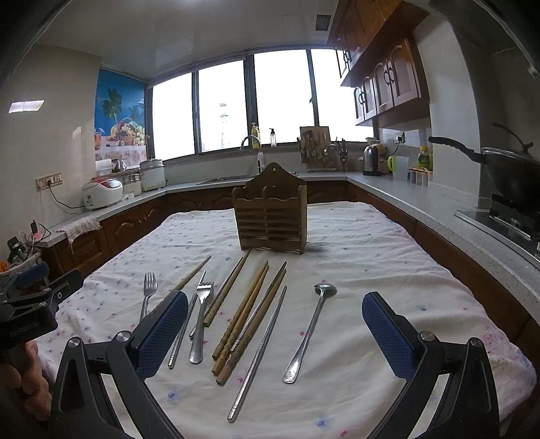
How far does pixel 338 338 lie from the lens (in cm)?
20.7

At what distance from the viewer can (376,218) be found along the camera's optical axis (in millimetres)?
588

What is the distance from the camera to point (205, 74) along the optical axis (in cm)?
181.9

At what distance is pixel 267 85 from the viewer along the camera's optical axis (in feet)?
6.029

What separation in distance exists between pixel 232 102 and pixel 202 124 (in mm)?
423

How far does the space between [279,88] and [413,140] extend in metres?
1.451

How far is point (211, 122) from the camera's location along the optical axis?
2.024 m

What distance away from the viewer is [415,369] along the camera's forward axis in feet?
0.153

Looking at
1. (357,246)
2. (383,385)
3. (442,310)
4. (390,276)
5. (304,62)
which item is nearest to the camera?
(383,385)

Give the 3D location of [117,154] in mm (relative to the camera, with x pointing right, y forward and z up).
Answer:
(-1630, 1592, 795)

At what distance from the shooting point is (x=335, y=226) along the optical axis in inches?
22.21

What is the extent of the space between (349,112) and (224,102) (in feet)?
4.462

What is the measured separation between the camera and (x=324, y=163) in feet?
5.700

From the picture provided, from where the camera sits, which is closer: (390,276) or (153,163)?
(390,276)

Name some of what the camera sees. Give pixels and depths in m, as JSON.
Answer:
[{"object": "flowered cloth", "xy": [354, 236], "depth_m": 0.479}, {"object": "small ladle", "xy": [311, 329], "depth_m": 0.230}, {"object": "long steel chopstick", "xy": [259, 352], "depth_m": 0.202}, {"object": "slatted wooden holder", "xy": [272, 220], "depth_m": 0.427}]

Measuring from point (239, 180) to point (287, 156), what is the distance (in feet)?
2.173

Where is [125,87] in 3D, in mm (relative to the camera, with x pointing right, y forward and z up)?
(-1683, 1456, 1632)

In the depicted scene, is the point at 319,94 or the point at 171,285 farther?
the point at 319,94
